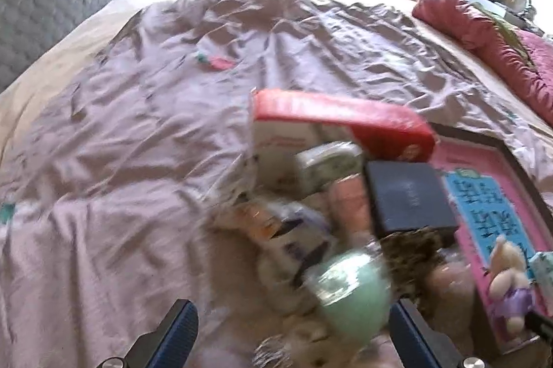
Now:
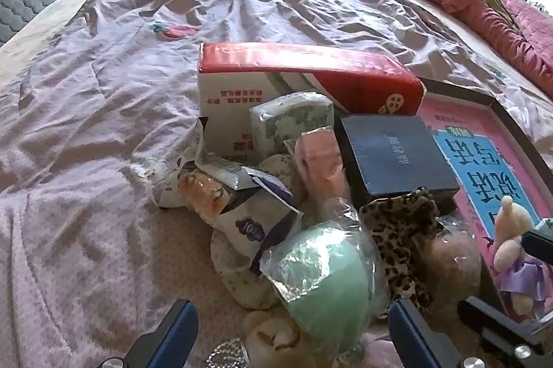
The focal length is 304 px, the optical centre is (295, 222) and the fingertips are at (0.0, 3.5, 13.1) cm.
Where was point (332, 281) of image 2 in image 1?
[357, 293]
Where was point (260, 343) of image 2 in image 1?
[298, 338]
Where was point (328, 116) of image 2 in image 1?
[357, 164]
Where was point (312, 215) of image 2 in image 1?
[343, 243]
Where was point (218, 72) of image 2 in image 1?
[270, 120]
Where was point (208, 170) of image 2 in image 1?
[260, 202]
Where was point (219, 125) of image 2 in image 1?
[268, 163]
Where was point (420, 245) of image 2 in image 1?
[425, 271]
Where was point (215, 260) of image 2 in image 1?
[261, 274]
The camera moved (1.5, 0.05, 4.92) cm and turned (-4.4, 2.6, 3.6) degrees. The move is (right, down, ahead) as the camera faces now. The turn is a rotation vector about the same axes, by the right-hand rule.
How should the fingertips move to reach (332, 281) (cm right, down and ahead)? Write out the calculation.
Same point in image 1: (357, 293)
Lens distortion: too large to triangulate
Estimated depth ≈ 12.5 cm
Right of the camera = (x - centre x) * depth / focal length = (332 - 295) * 12.5 / 304 = 1.5 cm
Down from the camera = (y - centre y) * depth / focal length = (281 - 222) * 12.5 / 304 = 2.4 cm
Offset = (right, down, depth) - fingertips = (1.5, 2.4, 12.5) - (0.0, 3.5, 13.1) = (1.5, -1.1, -0.6) cm
Between the fingers? maybe
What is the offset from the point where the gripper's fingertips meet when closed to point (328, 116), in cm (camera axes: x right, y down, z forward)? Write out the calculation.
Same point in image 1: (357, 164)
Lens distortion: too large to triangulate
Estimated depth ≈ 19.5 cm
Right of the camera ≈ 2.2 cm
Down from the camera ≈ -7.1 cm
Offset = (right, down, depth) - fingertips = (2.2, -7.1, 19.5) - (0.0, 3.5, 13.1) = (2.2, -10.6, 6.4) cm
Between the fingers? no
